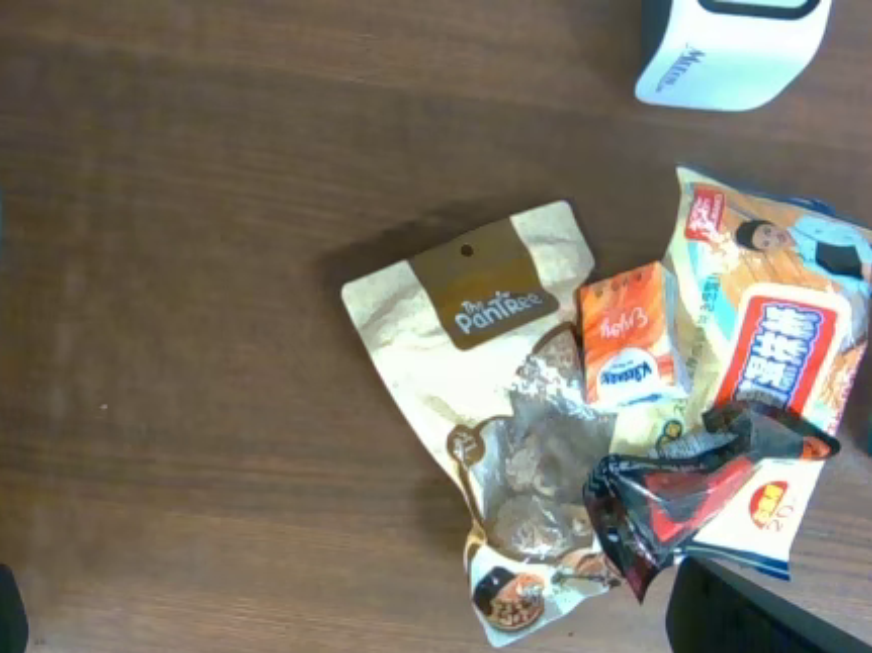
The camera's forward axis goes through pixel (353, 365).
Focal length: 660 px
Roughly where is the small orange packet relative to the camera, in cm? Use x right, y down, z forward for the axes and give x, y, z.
(15.3, 0.4, 35.1)

